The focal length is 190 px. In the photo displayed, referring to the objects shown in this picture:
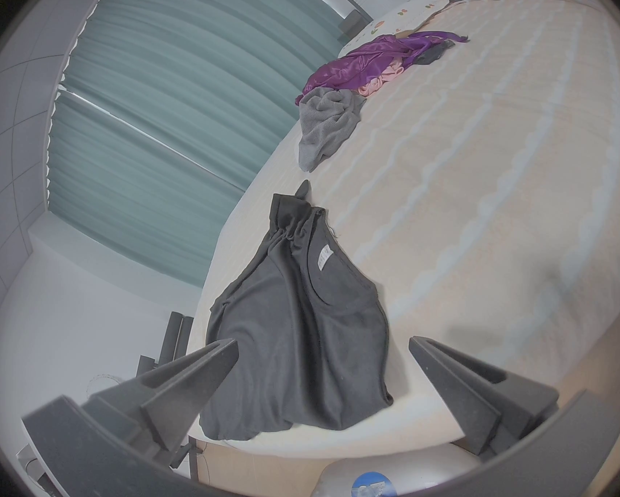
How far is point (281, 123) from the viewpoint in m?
1.353

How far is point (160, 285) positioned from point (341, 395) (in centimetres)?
277.4

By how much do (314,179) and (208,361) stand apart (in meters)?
0.389

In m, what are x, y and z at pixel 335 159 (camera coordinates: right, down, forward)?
(0.051, -0.183, 0.361)

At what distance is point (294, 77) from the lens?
1.131 meters

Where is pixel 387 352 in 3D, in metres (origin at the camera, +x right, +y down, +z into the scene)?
(0.062, 0.084, 0.132)

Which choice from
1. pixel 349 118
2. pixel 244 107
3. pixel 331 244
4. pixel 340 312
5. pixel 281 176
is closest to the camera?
pixel 340 312

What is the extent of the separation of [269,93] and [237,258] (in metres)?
1.346

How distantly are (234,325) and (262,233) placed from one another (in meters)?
0.251

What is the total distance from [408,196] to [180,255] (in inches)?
98.48

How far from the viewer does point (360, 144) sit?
0.307m

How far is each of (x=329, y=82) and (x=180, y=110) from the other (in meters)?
1.487

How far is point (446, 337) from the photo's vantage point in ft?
0.344

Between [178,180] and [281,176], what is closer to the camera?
[281,176]

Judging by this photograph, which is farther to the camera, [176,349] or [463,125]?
[176,349]

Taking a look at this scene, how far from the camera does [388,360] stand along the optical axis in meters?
0.131

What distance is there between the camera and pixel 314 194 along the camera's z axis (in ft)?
1.190

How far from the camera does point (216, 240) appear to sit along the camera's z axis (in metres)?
1.989

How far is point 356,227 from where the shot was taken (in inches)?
9.00

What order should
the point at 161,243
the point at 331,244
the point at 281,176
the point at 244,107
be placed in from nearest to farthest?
the point at 331,244
the point at 281,176
the point at 244,107
the point at 161,243

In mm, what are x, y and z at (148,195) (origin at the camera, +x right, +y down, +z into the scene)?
(-1605, -521, 1490)

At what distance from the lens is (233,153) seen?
1445mm

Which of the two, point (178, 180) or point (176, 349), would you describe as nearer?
point (178, 180)
